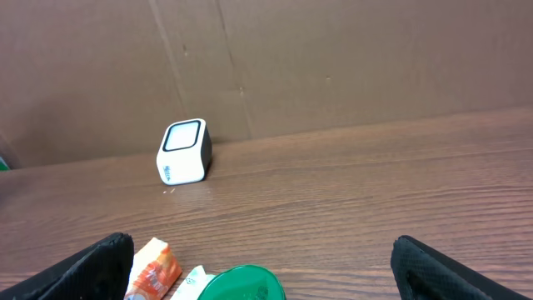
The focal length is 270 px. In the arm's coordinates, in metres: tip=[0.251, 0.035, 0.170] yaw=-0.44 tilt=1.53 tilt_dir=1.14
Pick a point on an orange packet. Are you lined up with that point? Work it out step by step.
Orange packet: pixel (156, 269)
Going straight down, the gripper lands: below the picture
Gap right in the picture: about -0.150 m
Gap up in the picture: about 0.128 m
Picture right, in the arm's axes = (cos(yaw), sin(yaw)) = (cos(-0.44), sin(-0.44)) = (0.905, -0.426)
Picture up, in the arm's axes = (-sin(yaw), cos(yaw)) = (0.426, 0.905)
Move = gap right * picture right + gap up * picture up = -0.150 * (0.905, -0.426) + 0.128 * (0.426, 0.905) = (-0.081, 0.180) m
New position = tip + move = (0.251, 0.035) + (-0.081, 0.180) = (0.170, 0.215) m
Length of the move = sqrt((-0.081)^2 + 0.180^2) = 0.197 m
Lined up (within 0.02 m)? 0.197 >= 0.02, so no
